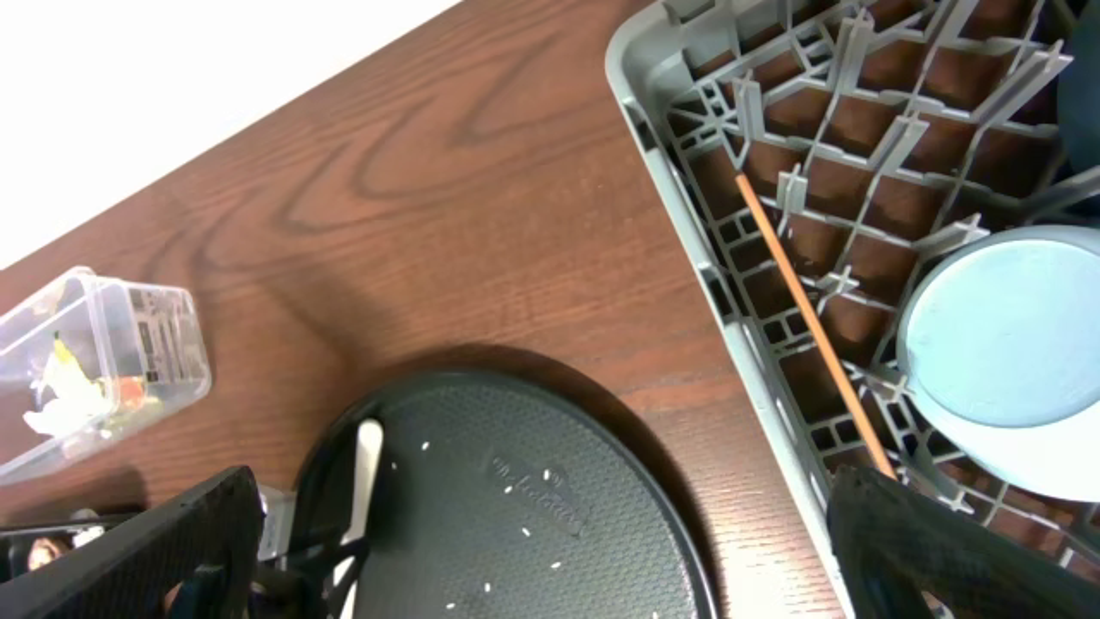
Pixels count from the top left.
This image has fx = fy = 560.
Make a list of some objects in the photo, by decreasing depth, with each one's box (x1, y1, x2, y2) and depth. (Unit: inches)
clear plastic container: [0, 267, 211, 485]; 21.1 in
gray dish rack: [607, 0, 1100, 604]; 12.6 in
orange wooden chopstick: [736, 174, 895, 480]; 12.0 in

